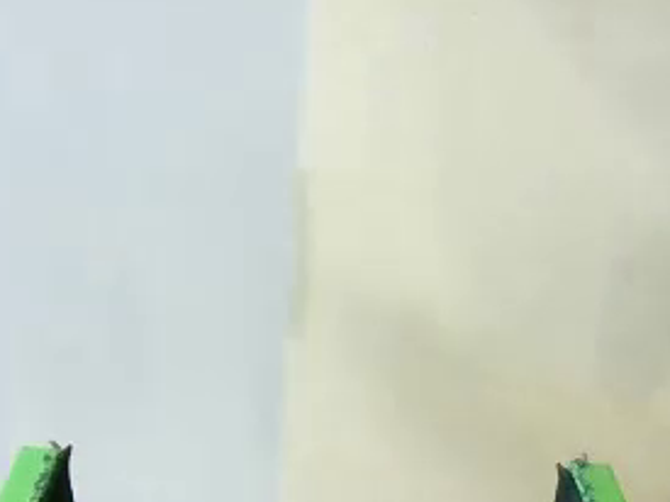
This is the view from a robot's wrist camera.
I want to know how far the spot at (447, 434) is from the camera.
218 mm
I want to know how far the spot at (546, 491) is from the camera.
202 mm
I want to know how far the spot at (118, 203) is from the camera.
432 mm
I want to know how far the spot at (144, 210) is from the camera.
420 mm
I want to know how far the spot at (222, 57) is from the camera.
379 mm
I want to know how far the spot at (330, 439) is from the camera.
242 mm
